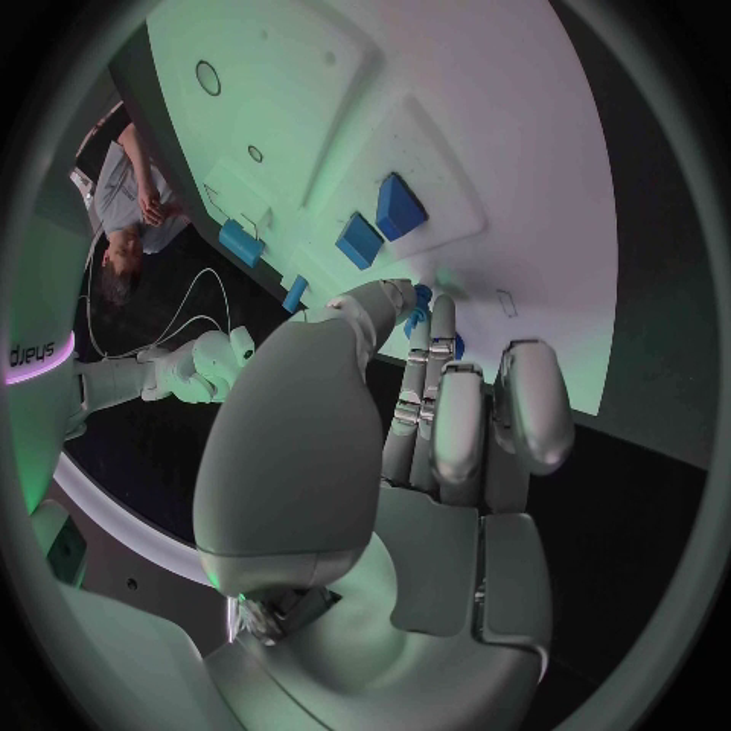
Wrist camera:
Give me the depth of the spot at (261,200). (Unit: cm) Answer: About 15.0 centimetres
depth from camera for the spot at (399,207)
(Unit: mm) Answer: About 76 millimetres
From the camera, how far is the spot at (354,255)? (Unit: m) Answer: About 0.109 metres
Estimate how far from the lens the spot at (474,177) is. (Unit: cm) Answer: About 6.2 centimetres
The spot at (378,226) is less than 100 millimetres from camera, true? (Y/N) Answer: Y
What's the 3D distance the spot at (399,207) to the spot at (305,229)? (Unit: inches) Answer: About 4.7 inches
